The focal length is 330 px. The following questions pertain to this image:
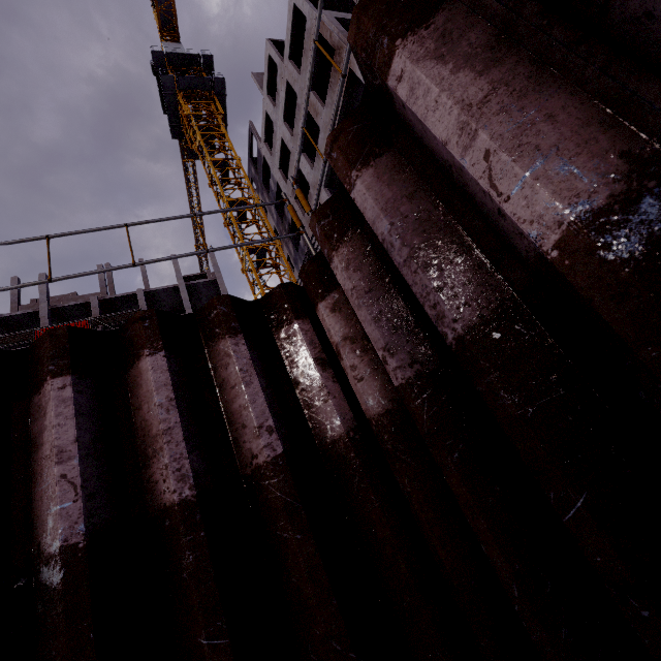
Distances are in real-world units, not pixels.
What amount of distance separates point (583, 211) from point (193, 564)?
81.2 inches

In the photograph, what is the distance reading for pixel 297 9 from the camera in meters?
20.7

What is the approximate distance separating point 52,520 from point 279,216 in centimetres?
3250

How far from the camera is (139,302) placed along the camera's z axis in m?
33.1

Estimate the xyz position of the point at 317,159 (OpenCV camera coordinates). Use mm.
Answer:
(-858, -11354, 21953)

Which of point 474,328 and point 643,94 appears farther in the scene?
point 474,328

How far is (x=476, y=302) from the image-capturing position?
3.92 feet

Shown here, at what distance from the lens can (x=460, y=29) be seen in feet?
3.42

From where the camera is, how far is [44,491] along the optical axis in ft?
5.49

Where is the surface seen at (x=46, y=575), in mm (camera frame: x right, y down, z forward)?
(-1305, 1129, 1521)

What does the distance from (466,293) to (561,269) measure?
0.39 meters

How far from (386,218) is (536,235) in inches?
27.0

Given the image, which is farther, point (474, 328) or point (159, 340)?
point (159, 340)

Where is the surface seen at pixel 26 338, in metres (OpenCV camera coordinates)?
(-25.81, 0.66, 28.05)

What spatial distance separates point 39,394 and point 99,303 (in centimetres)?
3747

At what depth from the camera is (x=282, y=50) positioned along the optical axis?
2553 centimetres

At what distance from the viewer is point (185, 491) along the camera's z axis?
68.8 inches

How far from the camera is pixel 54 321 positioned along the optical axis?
32.6 m

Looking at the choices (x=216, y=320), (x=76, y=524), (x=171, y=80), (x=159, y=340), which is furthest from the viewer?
(x=171, y=80)

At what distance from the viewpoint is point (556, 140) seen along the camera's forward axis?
33.2 inches

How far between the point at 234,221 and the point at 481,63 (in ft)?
81.5

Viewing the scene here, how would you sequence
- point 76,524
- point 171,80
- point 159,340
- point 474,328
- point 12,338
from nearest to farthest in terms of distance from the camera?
point 474,328, point 76,524, point 159,340, point 12,338, point 171,80

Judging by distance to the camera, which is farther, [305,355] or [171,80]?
[171,80]
